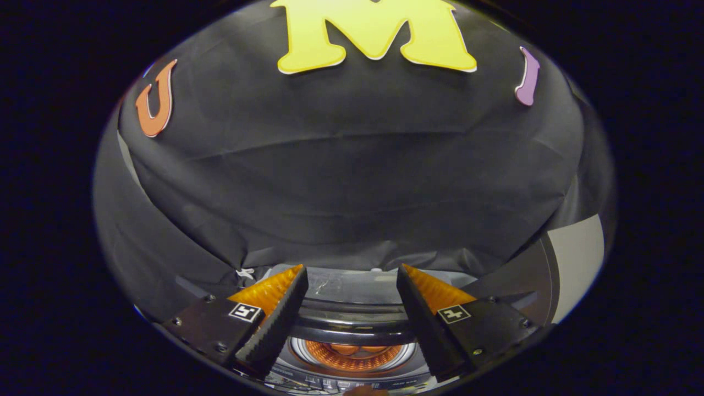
**Question:** Give me the range from the camera to the surface at [361, 80].
**Answer:** The surface at [361, 80] sits about 250 millimetres away.

**Question:** Compute the depth difference, the surface at [417, 86] minus the surface at [269, 314].
**Answer:** I'd say 186 millimetres.

**Question:** Depth comparison between the surface at [406, 257] and the surface at [336, 75]: which is farther?
**Answer:** The surface at [406, 257] lies farther out.

**Question:** Find which of the surface at [274, 319] and the surface at [271, 191] lies farther from the camera.
**Answer:** Looks like the surface at [271, 191].

**Question:** Distance from the surface at [361, 80] to the surface at [269, 314]?
**Answer:** It comes to 374 millimetres.

